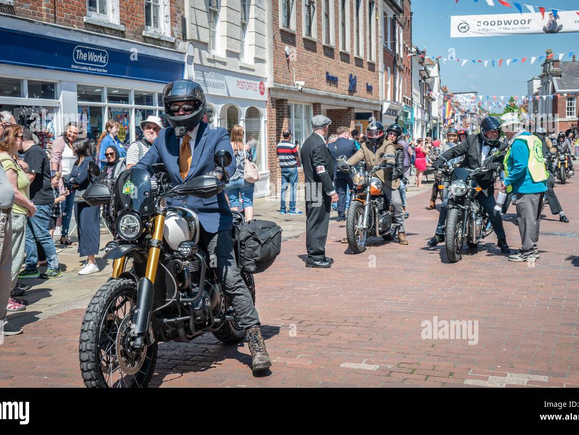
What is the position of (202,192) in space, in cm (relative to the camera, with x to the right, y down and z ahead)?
(-52, -15, 400)

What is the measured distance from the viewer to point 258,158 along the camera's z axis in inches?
788

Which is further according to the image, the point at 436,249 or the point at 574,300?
the point at 436,249

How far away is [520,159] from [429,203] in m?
8.68

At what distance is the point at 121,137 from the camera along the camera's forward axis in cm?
1368

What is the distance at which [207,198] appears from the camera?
427 centimetres

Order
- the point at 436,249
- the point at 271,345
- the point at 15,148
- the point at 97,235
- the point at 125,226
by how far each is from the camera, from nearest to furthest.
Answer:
the point at 125,226, the point at 271,345, the point at 15,148, the point at 97,235, the point at 436,249

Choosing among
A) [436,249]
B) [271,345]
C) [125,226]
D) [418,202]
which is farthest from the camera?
[418,202]

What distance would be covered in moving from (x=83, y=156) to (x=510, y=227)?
7.96 m

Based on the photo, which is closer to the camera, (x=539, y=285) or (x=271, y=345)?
(x=271, y=345)

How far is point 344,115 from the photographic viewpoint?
92.6 feet

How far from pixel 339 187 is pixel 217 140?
960 centimetres

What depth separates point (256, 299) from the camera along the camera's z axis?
7.12 metres

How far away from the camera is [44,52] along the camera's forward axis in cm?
1140

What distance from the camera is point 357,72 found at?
2880 centimetres

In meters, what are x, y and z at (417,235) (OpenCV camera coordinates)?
(2.24, 0.32, 11.89)

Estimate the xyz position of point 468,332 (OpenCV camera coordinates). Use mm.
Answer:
(1511, 968, 5714)

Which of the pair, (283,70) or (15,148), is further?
(283,70)

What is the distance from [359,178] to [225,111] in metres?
8.46

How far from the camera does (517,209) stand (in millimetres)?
8982

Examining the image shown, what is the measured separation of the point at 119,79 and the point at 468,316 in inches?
380

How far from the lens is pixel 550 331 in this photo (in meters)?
5.72
